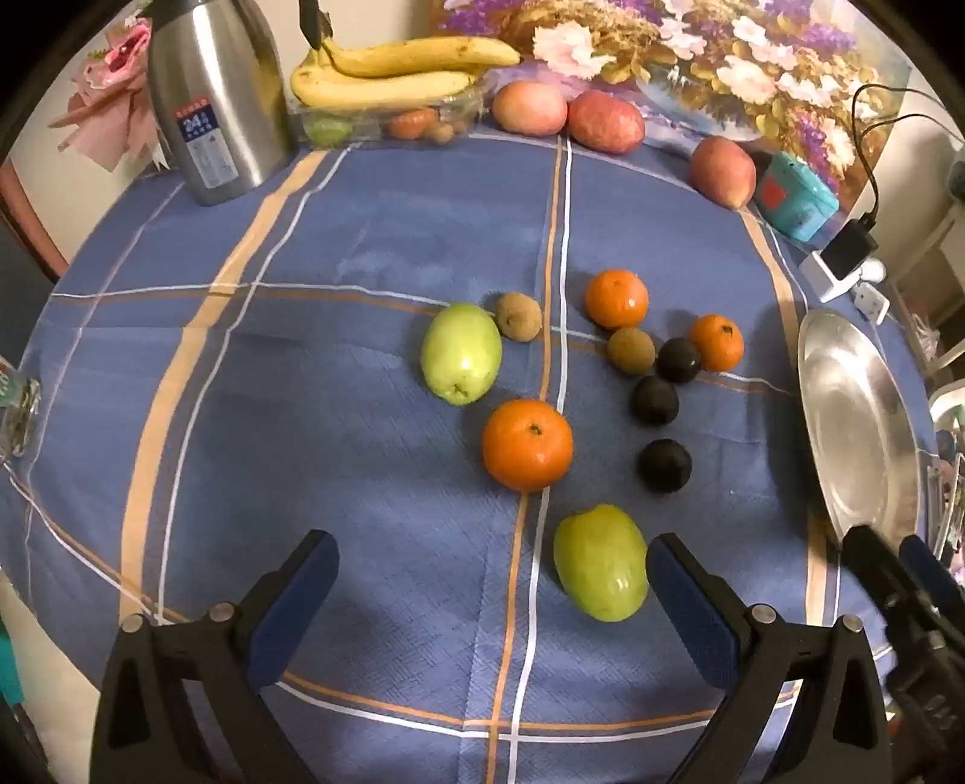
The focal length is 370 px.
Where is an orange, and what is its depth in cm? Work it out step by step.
Position in the image: (528, 439)
Edges: (527, 399), (527, 491)
Span in the image = 491 - 399 = 92 px
True span ≈ 3.9 cm
Distance from the camera = focal length * true span / span in the image = 370 * 3.9 / 92 = 15.7 cm
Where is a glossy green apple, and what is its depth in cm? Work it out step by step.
Position in the image: (464, 344)
Edges: (425, 338), (498, 369)
Span in the image = sqrt((498 - 425)^2 + (369 - 338)^2) = 79 px
True span ≈ 3.6 cm
Distance from the camera = focal length * true span / span in the image = 370 * 3.6 / 79 = 16.9 cm
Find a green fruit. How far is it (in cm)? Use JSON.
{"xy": [597, 546], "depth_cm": 13.3}
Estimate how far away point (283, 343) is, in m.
0.185
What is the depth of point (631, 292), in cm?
18.2
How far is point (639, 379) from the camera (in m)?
0.194
